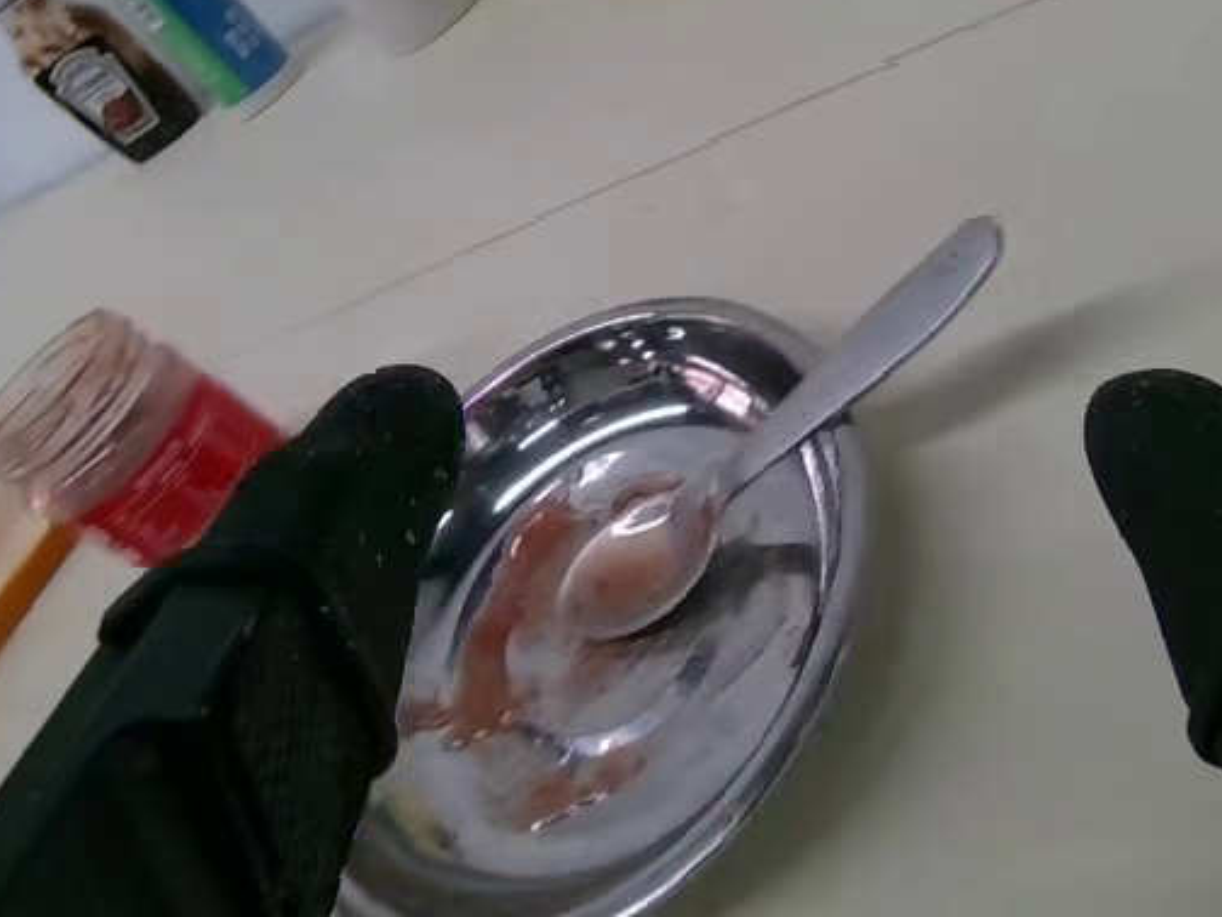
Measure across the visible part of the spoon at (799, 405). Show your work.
True span ≈ 12.4 cm
Endpoints: (576, 629), (986, 219)
Span in the image = √((986 − 576)² + (629 − 219)²) = 580 px
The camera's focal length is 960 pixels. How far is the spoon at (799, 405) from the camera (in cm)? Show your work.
Distance from the camera = focal length × true span / span in the image = 960 × 12.4 / 580 = 20.5 cm
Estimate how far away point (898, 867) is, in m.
0.147
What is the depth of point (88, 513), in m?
0.261
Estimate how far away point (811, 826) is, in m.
0.159
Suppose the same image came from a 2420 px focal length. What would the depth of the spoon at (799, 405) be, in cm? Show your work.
Distance from the camera = focal length × true span / span in the image = 2420 × 12.4 / 580 = 51.7 cm
